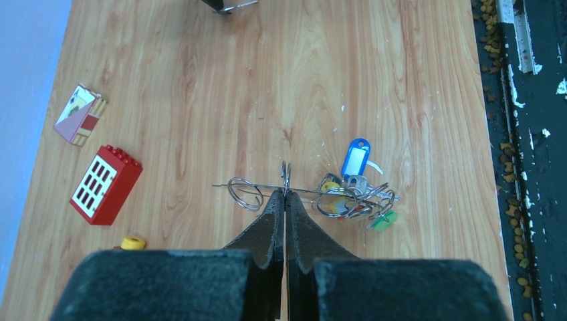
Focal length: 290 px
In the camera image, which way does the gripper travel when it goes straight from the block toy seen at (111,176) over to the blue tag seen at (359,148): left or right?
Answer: right
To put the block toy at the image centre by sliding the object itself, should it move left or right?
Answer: right
